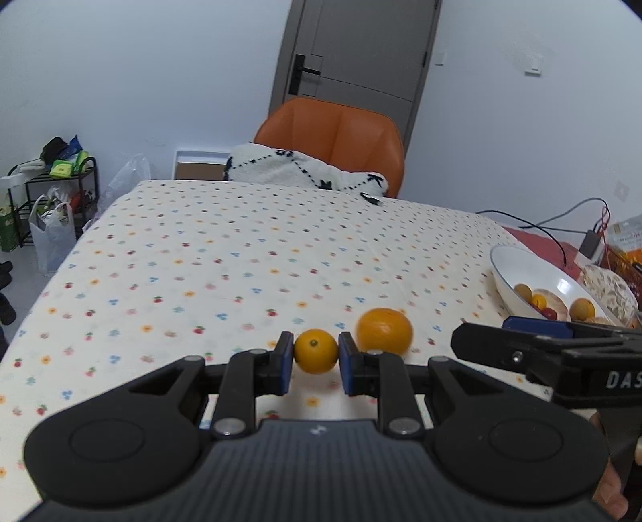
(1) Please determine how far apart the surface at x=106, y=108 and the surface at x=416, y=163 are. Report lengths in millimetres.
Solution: About 1831 millimetres.
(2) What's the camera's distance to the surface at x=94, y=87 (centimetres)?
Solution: Somewhere near 105.4 centimetres.
